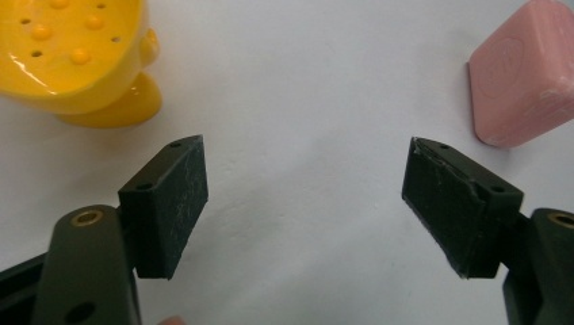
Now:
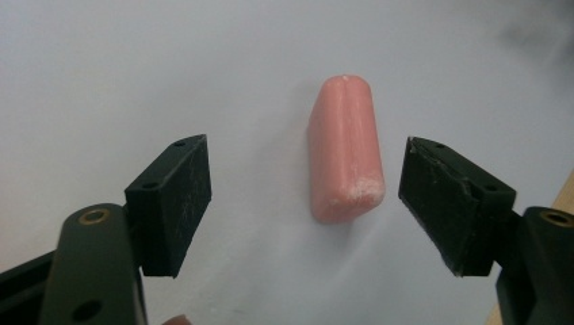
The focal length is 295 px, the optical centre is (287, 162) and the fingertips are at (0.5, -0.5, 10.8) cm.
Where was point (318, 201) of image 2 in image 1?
[491, 115]
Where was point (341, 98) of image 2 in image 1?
[552, 14]
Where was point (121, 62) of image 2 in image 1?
out of view
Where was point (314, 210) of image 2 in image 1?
[478, 129]
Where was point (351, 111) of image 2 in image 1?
[564, 24]
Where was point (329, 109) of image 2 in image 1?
[535, 22]
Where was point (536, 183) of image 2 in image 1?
out of view
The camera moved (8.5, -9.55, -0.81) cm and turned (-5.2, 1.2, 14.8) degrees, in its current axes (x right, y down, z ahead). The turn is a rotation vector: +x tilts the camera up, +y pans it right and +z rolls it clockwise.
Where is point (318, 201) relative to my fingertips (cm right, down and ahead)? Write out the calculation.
In image 1: (491, 115)
Lens distortion: small
Without the rotation = (491, 115) rotated by (5.2, -1.2, -14.8) degrees = (465, 37)
Parallax in y = 37 − 201 = -164 px
Pixels from centre = 37 − 162 = -125 px
Depth = (focal length × move down − pixels from centre × move ahead) ÷ parallax = (295 × (-9.55) − (-125) × (-0.81)) ÷ (-164) = (-2817.25 − 101.25) ÷ (-164) = -2918.5 ÷ (-164) = 17.8 cm
Right of the camera = (x − centre x) × depth ÷ focal length = (318 − 287) × 17.8 ÷ 295 = 1.9 cm
Down from the camera = (y − centre y) × depth ÷ focal length = (201 − 162) × 17.8 ÷ 295 = 2.4 cm
From the fingertips = (right, down, depth) − fingertips = (1.9, 2.4, 17.8) − (0.5, -0.5, 10.8) = (1.4, 2.9, 7.0) cm
Between the fingers? no
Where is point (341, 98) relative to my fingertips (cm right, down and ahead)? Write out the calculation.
In image 1: (552, 14)
Lens distortion: small
Without the rotation = (552, 14) rotated by (5.2, -1.2, -14.8) degrees = (505, -84)
Parallax in y = -84 − 98 = -182 px
Pixels from centre = -84 − 162 = -246 px
Depth = (focal length × move down − pixels from centre × move ahead) ÷ parallax = (295 × (-9.55) − (-246) × (-0.81)) ÷ (-182) = (-2817.25 − 199.26) ÷ (-182) = -3016.51 ÷ (-182) = 16.6 cm
Right of the camera = (x − centre x) × depth ÷ focal length = (341 − 287) × 16.6 ÷ 295 = 3.0 cm
Down from the camera = (y − centre y) × depth ÷ focal length = (98 − 162) × 16.6 ÷ 295 = -3.6 cm
From the fingertips = (right, down, depth) − fingertips = (3.0, -3.6, 16.6) − (0.5, -0.5, 10.8) = (2.5, -3.1, 5.8) cm
Between the fingers? no
